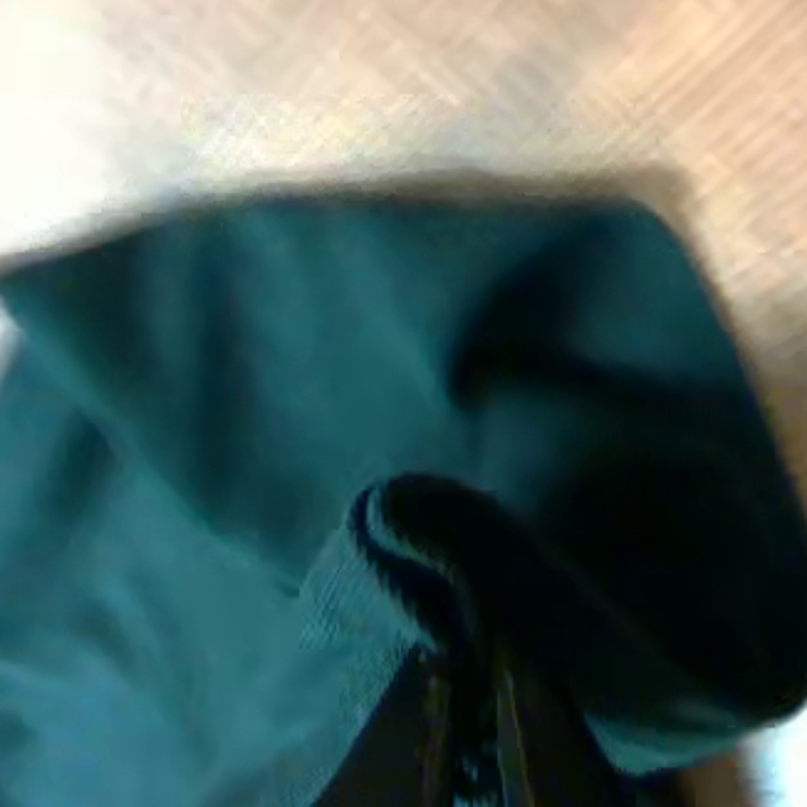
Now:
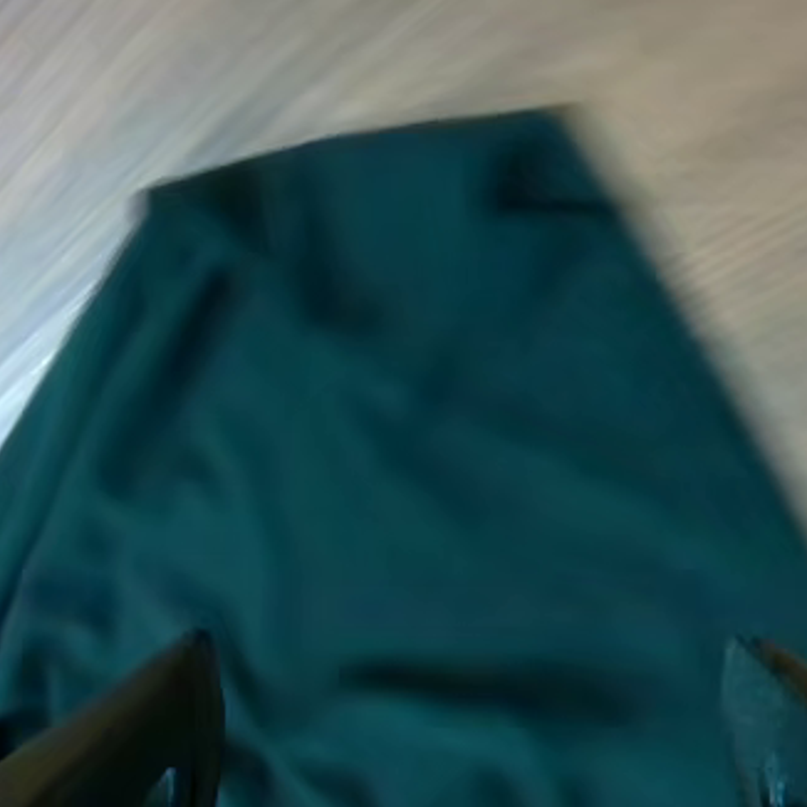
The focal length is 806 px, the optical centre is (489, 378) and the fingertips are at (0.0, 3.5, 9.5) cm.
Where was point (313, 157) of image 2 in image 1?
[229, 232]
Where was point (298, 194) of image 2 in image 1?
[202, 298]
